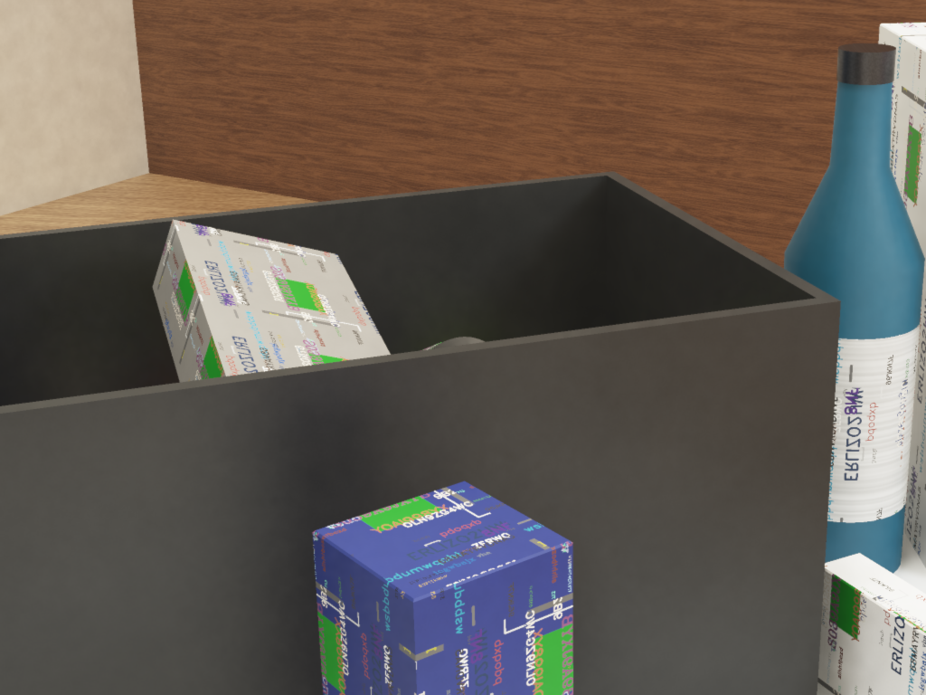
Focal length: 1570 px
Query: How far is the bottle @ (877, 309) from me, looking through this camera (centimeters)? Tell me briefly.
Result: The bottle @ (877, 309) is at a depth of 84.2 cm.
Query: Is the spot at (200, 594) set back farther from the camera than the spot at (113, 389)?
Result: No.
Query: Tell me the distance between the spot at (200, 594) and the bottle @ (877, 309). [centimeters] Use a full sentence.
Result: As the crow flies, the spot at (200, 594) to the bottle @ (877, 309) is 40.5 cm.
Query: Work out how far the spot at (752, 185) is from the camera's viewpoint. [centimeters] Tell me briefly.
Result: The depth at the spot at (752, 185) is 383.4 cm.
Query: Can you tell me which is farther away, the spot at (546, 674) or the spot at (437, 166)? Use a full sentence.
Result: Between the spot at (546, 674) and the spot at (437, 166), the one lying at greater depth is the spot at (437, 166).
